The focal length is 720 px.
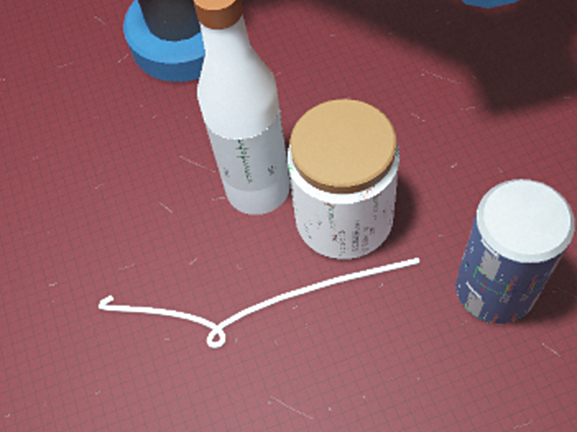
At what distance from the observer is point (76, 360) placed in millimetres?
602

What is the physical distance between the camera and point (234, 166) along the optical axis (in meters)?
0.59

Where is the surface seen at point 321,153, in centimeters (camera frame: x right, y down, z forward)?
(2.4, -4.6, 54.3)

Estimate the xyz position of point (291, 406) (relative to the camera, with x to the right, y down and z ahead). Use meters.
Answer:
(0.003, 0.152, 0.568)

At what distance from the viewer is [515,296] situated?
536mm

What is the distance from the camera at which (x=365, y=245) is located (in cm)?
60.9

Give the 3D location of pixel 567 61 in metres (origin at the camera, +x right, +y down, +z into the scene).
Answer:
(0.272, -0.149, 0.718)

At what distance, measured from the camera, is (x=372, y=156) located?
0.54 metres

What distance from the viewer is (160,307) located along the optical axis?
620 millimetres

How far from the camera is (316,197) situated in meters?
0.55

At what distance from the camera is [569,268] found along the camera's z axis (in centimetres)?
60.9

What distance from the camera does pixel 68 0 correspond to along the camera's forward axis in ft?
2.67
